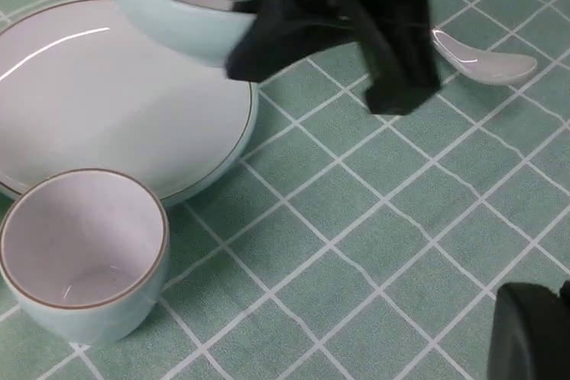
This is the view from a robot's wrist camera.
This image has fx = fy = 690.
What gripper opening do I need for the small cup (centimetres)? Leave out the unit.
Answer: 7.7
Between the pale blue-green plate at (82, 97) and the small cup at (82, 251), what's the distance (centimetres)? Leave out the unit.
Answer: 12.1
